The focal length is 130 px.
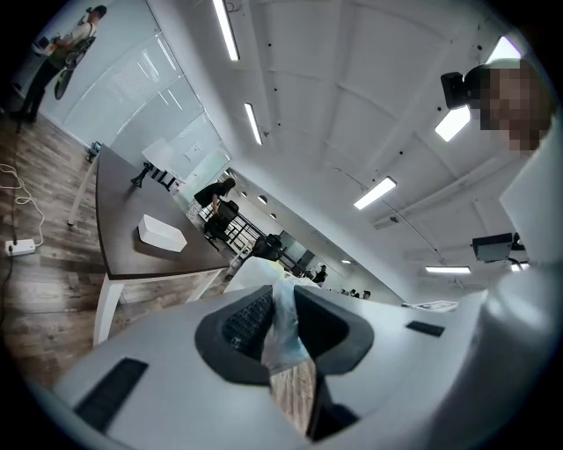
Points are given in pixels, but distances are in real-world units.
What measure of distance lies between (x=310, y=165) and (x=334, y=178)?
87.0 centimetres

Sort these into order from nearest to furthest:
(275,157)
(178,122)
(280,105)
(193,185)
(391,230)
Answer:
(178,122)
(280,105)
(391,230)
(193,185)
(275,157)

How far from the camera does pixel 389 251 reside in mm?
3437

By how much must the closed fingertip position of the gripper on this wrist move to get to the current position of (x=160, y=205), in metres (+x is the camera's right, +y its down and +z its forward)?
(-0.884, -0.173, 0.655)

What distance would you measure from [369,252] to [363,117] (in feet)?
11.38

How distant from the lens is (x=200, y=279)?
1.56 meters

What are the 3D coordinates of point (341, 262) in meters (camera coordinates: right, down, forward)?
(2.517, 1.694, 5.083)

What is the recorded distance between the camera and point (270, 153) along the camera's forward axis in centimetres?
439.0

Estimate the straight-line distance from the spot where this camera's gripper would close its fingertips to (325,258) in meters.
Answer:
5.55

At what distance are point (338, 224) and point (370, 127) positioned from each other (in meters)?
2.62

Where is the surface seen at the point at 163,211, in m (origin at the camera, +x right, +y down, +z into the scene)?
(-0.808, -0.070, 0.732)

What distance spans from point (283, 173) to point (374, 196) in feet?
9.39

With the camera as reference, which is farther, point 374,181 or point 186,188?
point 186,188

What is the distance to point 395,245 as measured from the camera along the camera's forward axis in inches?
135.75

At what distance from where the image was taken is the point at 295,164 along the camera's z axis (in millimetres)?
4219

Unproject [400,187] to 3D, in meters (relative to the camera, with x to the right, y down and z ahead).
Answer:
(2.558, -0.729, 2.220)

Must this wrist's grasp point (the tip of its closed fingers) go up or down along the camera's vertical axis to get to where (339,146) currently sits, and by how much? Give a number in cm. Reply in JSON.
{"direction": "up", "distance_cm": 182.6}

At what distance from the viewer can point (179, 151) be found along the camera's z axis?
8.554 ft

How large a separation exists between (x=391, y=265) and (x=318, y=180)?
361.3 centimetres

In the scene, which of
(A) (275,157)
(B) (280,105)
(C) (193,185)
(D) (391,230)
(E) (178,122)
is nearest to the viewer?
(E) (178,122)

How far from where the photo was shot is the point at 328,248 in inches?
207.76

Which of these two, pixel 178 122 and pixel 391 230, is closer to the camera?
pixel 178 122

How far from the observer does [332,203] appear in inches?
152.39

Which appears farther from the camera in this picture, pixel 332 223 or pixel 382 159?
pixel 332 223

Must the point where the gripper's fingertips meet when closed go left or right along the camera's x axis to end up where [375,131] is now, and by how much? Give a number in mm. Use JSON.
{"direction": "right", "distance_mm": 1725}

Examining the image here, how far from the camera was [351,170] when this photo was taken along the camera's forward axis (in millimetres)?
3014

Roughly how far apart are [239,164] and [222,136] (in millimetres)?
1175
